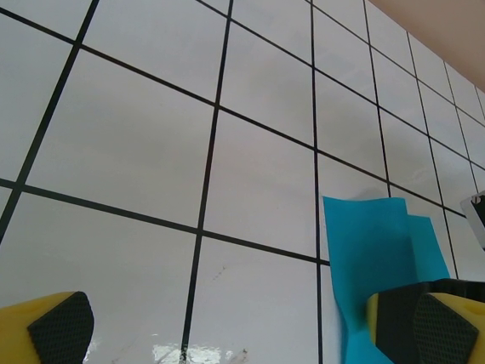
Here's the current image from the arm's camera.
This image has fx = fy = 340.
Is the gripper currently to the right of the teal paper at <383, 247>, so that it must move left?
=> nope
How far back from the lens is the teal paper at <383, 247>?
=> 30.7 centimeters
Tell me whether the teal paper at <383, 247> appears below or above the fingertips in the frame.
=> above
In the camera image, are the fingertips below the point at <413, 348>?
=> nope
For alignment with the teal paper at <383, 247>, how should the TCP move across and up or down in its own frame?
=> 12.1 centimeters right, 11.5 centimeters down
